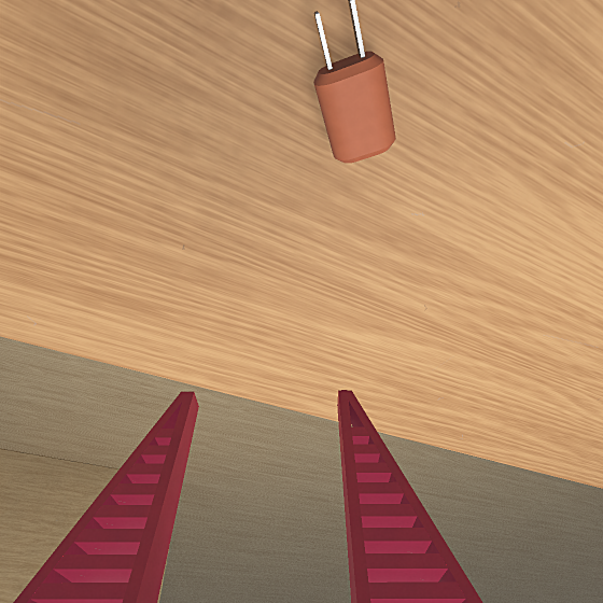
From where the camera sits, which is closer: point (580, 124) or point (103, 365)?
point (580, 124)

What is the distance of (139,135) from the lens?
0.175 m

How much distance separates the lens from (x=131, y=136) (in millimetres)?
175

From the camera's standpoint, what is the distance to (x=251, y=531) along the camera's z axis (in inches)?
80.45

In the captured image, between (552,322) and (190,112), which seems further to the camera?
(552,322)

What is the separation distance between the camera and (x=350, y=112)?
15.3 centimetres

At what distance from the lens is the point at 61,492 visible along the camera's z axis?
4.656ft

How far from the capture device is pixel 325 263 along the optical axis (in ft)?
0.736

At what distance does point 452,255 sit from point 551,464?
30.7 cm

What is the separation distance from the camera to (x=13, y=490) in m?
1.359

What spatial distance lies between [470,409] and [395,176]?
8.79 inches

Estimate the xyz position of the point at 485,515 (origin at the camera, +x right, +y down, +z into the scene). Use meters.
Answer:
(0.959, 1.116, 2.055)

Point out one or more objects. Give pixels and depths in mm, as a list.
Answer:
- charger (354,100): 150 mm

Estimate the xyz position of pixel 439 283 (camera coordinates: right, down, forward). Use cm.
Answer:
(8.4, -1.1, 23.8)

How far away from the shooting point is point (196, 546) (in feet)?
7.029

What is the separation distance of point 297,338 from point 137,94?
0.163 meters

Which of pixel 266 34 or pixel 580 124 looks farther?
pixel 580 124

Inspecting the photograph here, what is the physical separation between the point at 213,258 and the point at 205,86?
0.086m
